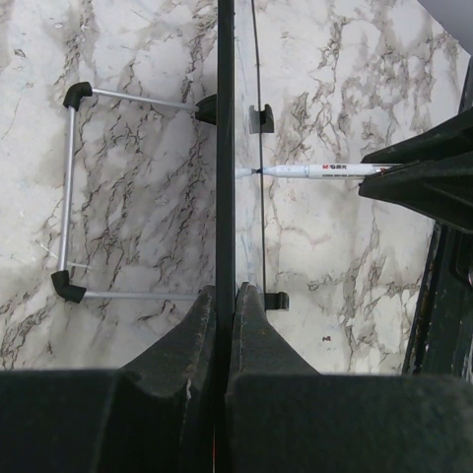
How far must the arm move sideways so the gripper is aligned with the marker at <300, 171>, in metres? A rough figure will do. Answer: Right: 0.04 metres
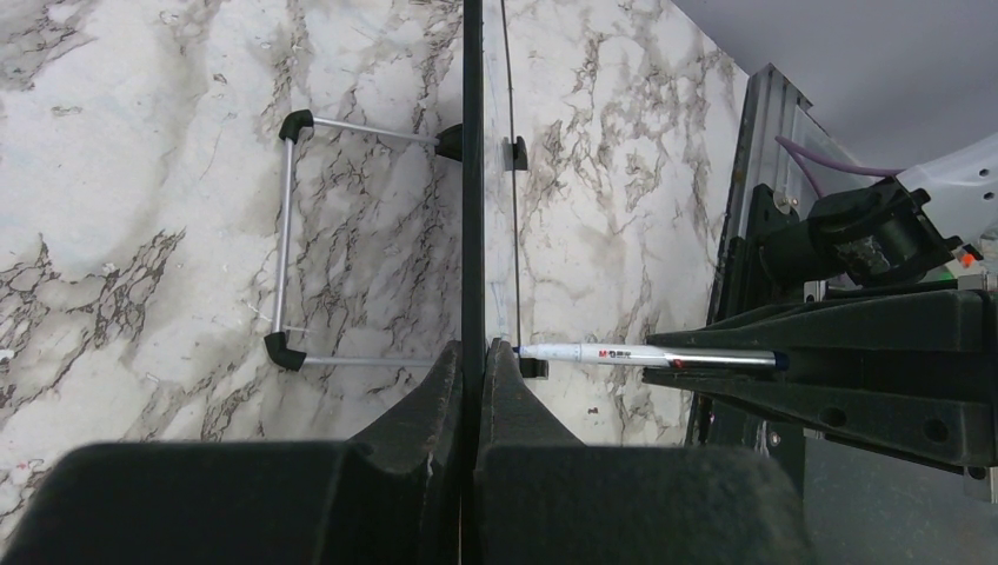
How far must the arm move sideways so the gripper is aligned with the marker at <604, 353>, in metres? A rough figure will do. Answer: Right: 0.06 metres
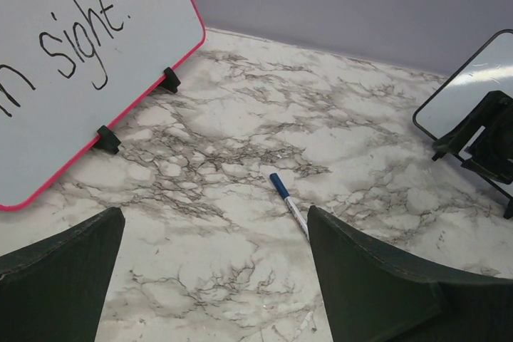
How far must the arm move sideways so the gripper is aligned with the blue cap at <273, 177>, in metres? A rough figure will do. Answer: Right: 0.07 metres
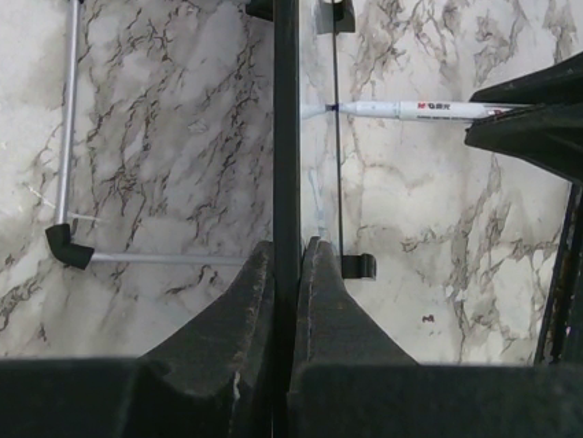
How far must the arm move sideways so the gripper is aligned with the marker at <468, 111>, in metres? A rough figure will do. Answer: Right: 0.08 metres
